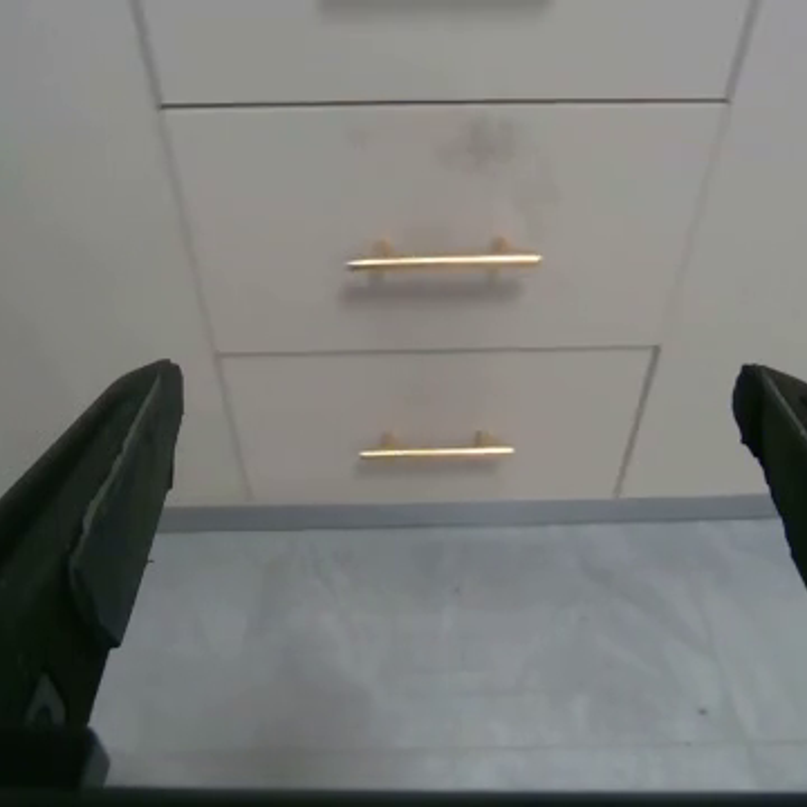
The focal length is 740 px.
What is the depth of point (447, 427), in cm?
71.1
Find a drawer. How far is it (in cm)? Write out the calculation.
Pixel: (550, 402)
Opposite edges: (239, 430), (631, 423)
Span in pixels = √((631 − 239)² + (430 − 423)²) = 392 px
Actual span ≈ 37.8 cm
Depth = focal length × actual span / span in pixels = 740 × 37.8 / 392 = 71.4 cm
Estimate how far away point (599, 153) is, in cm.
52.6
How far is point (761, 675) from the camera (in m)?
0.74
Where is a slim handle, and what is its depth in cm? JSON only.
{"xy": [485, 449], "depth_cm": 71.1}
